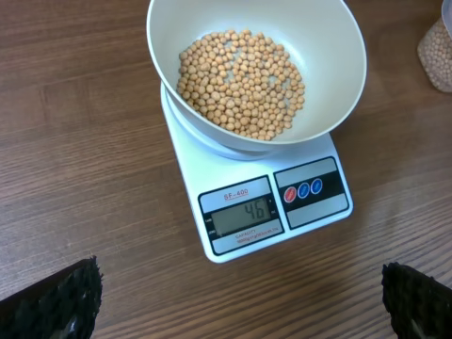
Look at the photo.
Centering the claw on the white bowl near (310, 24) means moving it 5.6 centimetres right and 6.9 centimetres up.
The gap from the gripper tips to the white scale near (264, 199) is around 18.4 centimetres.
In the pointing direction, the distance still to close between the jaws and the white bowl near (310, 24) is 23.8 centimetres.
The forward distance from the fingertips along the approach axis to the display near (247, 213) is 15.7 centimetres.
